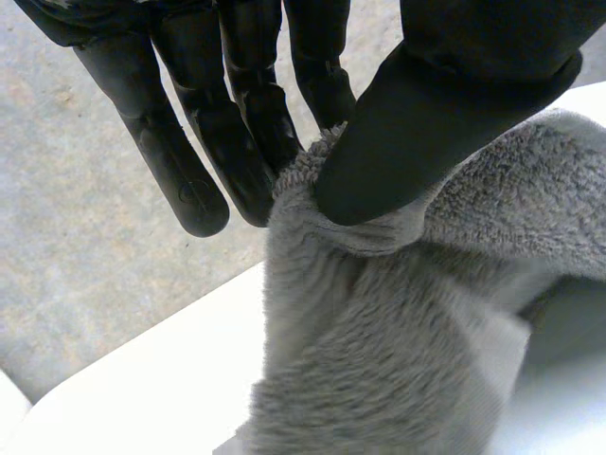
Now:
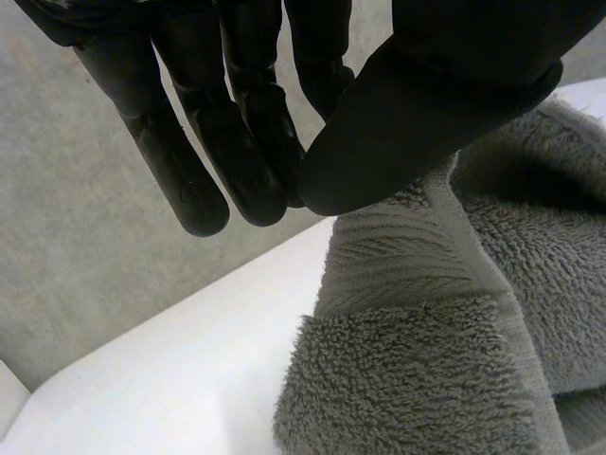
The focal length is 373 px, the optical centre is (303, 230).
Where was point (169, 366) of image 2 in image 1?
[155, 378]
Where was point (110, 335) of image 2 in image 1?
[106, 349]
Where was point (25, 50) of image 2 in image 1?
[22, 92]
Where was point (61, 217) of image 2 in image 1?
[58, 241]
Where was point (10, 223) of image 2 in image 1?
[12, 248]
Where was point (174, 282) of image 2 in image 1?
[165, 298]
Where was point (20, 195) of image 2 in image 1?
[20, 222]
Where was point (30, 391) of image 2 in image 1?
[33, 403]
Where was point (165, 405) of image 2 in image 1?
[147, 414]
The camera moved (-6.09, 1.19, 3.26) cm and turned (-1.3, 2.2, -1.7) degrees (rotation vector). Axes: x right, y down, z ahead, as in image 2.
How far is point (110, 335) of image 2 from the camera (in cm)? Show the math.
In image 1: (106, 349)
Lens distortion: small
Without the rotation = (106, 349) rotated by (1.3, -2.2, 1.7) degrees = (85, 336)
Shift in x = 85 - 110 = -25 px
Pixels from centre = 85 - 303 = -218 px
Depth = (focal length × move right - pixels from centre × move ahead) / shift = (373 × (-6.09) - (-218) × 3.26) / (-25) = (-2271.57 - (-710.68)) / (-25) = -1560.89 / (-25) = 62.4 cm
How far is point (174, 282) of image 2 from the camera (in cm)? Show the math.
In image 1: (165, 298)
Lens distortion: small
Without the rotation = (165, 298) rotated by (1.3, -2.2, 1.7) degrees = (147, 286)
Shift in x = 147 - 174 = -27 px
Pixels from centre = 147 - 303 = -156 px
Depth = (focal length × move right - pixels from centre × move ahead) / shift = (373 × (-6.09) - (-156) × 3.26) / (-27) = (-2271.57 - (-508.56)) / (-27) = -1763.01 / (-27) = 65.3 cm
